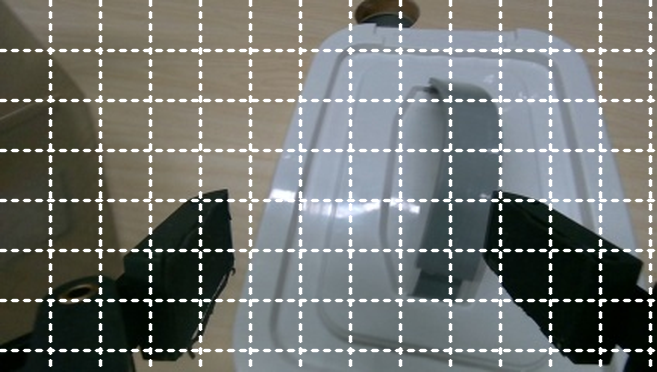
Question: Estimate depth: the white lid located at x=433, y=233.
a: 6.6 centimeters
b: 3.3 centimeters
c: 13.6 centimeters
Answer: c

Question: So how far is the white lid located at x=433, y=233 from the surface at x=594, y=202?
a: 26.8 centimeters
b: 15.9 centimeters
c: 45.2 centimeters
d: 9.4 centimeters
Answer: d

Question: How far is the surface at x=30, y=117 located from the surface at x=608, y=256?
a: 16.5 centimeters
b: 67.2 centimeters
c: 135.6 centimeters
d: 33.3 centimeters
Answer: d

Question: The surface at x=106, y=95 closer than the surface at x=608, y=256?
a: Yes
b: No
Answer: b

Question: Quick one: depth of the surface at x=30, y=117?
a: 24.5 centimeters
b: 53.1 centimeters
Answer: a

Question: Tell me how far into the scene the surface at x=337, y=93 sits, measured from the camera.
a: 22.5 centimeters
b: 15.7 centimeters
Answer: a

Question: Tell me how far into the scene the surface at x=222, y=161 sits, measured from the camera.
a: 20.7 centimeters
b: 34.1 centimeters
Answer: a

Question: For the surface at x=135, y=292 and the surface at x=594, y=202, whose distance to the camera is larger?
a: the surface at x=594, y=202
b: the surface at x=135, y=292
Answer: a

